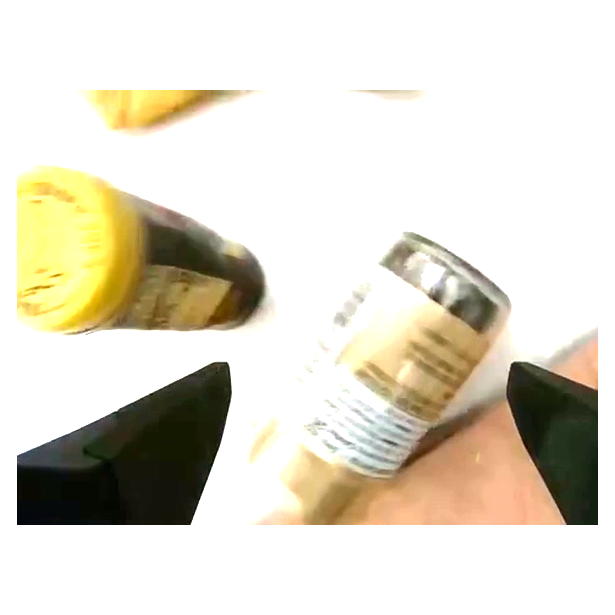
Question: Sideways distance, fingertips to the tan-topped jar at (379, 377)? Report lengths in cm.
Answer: 0.4 centimetres right

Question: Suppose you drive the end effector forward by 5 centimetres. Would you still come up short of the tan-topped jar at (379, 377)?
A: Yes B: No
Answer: B

